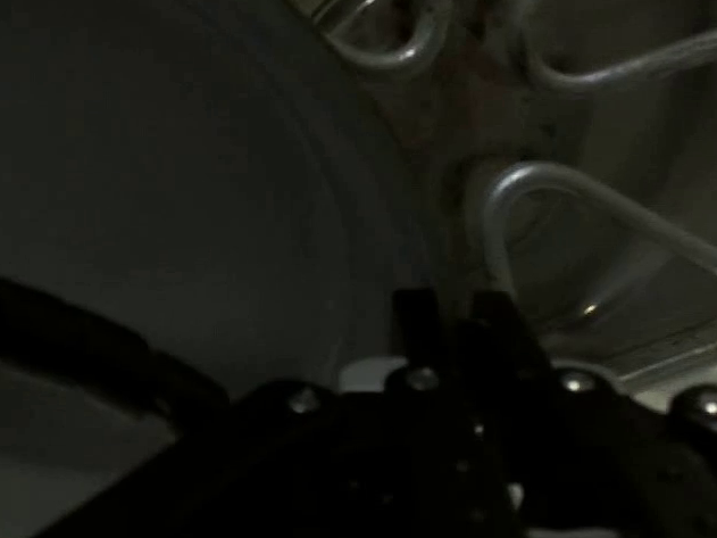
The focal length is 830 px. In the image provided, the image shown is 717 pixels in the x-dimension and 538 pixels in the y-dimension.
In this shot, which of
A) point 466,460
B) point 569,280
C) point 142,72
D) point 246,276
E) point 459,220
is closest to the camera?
point 466,460

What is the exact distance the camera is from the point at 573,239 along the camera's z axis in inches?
10.92

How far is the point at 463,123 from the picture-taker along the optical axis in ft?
0.782

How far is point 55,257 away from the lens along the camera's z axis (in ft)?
0.613

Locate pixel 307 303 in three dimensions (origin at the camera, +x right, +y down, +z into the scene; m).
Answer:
(-0.012, 0.008, 0.195)

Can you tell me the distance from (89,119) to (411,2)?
0.097 m

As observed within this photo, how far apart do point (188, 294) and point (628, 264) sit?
6.22 inches

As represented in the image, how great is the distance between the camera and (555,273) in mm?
281

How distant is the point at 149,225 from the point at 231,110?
0.108 ft

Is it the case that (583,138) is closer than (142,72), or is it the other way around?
(142,72)

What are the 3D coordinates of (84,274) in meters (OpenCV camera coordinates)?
(-0.064, 0.001, 0.189)

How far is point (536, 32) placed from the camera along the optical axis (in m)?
0.251

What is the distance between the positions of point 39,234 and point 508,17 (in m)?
0.135

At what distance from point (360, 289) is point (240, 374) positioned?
3.7 centimetres

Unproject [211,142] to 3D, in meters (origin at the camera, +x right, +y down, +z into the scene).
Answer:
(-0.032, -0.027, 0.178)

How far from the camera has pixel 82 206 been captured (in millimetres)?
183

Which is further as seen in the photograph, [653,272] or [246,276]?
[653,272]

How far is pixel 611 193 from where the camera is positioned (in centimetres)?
23.1

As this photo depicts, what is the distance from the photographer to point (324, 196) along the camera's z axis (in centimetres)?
18.4

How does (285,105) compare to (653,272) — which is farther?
(653,272)

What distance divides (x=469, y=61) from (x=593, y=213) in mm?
74

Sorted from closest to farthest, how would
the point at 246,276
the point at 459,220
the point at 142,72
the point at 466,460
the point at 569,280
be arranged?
1. the point at 466,460
2. the point at 142,72
3. the point at 246,276
4. the point at 459,220
5. the point at 569,280

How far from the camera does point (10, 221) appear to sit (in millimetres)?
182
